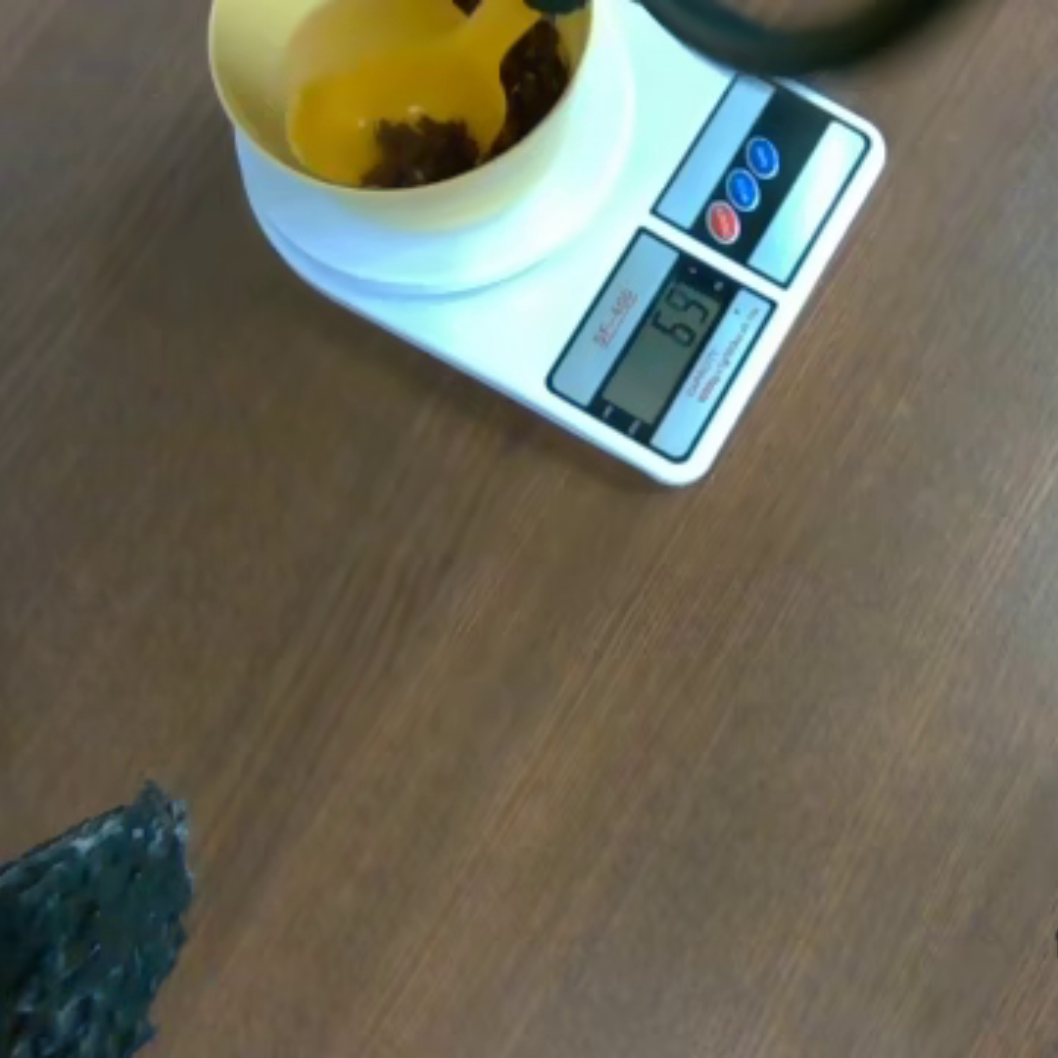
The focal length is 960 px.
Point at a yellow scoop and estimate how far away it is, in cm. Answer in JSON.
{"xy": [427, 77], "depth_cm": 32.1}
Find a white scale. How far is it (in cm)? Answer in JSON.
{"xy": [612, 304], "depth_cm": 33.1}
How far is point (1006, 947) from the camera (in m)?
0.301
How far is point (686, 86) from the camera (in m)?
0.345
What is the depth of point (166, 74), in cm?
39.0
